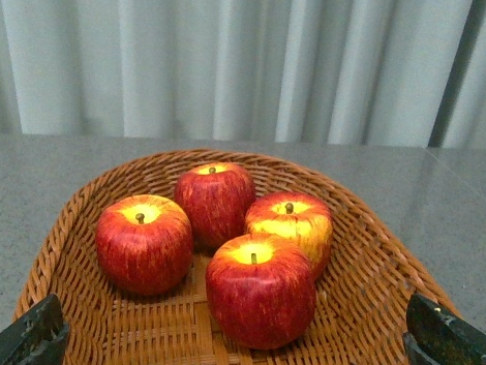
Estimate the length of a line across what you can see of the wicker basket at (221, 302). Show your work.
Real size: about 24.0 cm
Opposite edges: (18, 303), (451, 302)
Apparent size = sqrt((451 - 18)^2 + (303 - 302)^2) = 433 px
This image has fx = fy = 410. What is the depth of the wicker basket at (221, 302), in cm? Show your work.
Distance = focal length * real size / apparent size = 410 * 24.0 / 433 = 22.7 cm
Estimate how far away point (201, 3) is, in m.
0.586
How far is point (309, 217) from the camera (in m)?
0.297
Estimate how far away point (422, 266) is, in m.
0.258
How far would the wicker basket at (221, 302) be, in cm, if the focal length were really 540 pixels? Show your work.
Distance = focal length * real size / apparent size = 540 * 24.0 / 433 = 29.9 cm
